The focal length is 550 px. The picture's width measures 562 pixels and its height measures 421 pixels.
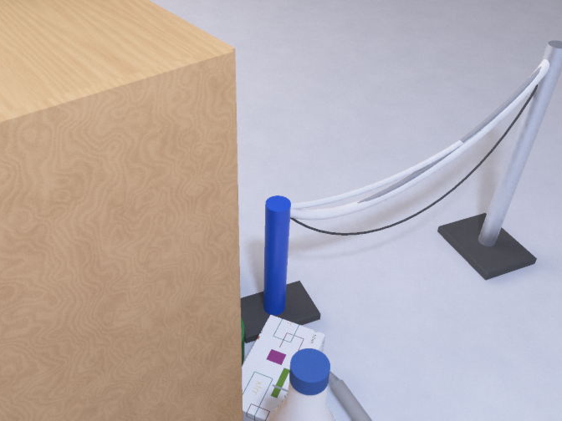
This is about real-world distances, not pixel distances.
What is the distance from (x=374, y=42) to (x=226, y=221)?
1266 mm

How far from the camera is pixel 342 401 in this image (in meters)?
0.63

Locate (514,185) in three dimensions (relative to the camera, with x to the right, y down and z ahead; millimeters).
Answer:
(320, -34, 766)

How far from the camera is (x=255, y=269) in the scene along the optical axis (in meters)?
0.80

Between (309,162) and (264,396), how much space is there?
1.755ft

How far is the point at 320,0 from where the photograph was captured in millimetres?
1716

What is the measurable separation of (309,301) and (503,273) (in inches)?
11.67

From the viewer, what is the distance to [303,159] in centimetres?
103.0

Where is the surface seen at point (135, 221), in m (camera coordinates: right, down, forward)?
(-0.074, 0.006, 0.276)

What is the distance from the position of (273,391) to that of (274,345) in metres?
0.06

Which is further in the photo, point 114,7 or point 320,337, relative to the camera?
point 320,337

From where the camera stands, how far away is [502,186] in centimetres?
77.3

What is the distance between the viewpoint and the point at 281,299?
2.308 ft

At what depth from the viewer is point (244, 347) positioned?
68.6 centimetres

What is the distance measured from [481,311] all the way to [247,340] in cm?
32.3

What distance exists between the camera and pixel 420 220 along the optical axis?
35.58 inches

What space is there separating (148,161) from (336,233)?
0.45 metres

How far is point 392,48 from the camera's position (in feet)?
4.73

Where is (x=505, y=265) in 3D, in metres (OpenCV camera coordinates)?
(0.325, 0.079, 0.808)
